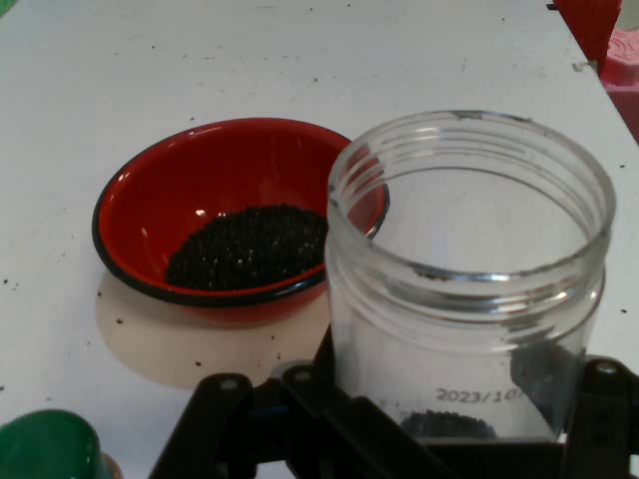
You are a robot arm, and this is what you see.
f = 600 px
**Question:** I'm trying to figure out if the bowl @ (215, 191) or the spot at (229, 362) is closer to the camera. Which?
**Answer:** It looks like the spot at (229, 362) is nearer.

